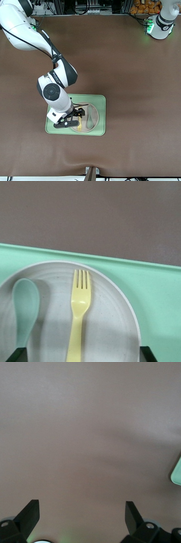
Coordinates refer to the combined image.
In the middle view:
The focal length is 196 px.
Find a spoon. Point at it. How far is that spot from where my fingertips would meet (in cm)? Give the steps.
Where the fingertips would meet: pixel (83, 351), depth ≈ 16.4 cm
Spoon: pixel (26, 304), depth ≈ 25.4 cm
Ahead = object depth − fingertip depth = 25.4 − 16.4 = 9.0 cm
Right of the fingertips ≈ -8.1 cm
Down from the fingertips ≈ -2.8 cm
Straight-line distance = √(ahead² + right² + down²) = √(9.0² + (-8.1)² + (-2.8)²) = 12.4 cm
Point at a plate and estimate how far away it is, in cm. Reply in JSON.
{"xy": [110, 319], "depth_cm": 24.9}
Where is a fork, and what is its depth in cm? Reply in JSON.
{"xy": [78, 330], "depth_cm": 24.5}
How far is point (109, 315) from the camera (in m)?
0.25
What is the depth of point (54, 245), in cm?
26.0
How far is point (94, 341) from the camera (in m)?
0.25
